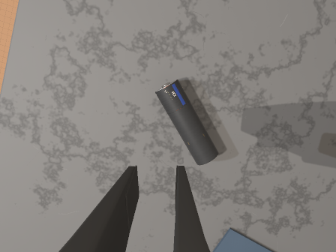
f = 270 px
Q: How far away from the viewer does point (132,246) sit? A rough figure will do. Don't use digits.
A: two hundred sixty millimetres
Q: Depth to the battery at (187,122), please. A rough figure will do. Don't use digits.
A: two hundred ten millimetres
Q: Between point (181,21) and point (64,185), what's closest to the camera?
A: point (181,21)
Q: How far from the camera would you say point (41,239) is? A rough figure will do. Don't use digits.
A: two hundred sixty-one millimetres
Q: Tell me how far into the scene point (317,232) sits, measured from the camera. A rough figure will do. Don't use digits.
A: two hundred fifty-three millimetres
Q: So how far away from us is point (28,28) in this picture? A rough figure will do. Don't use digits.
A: two hundred eighteen millimetres
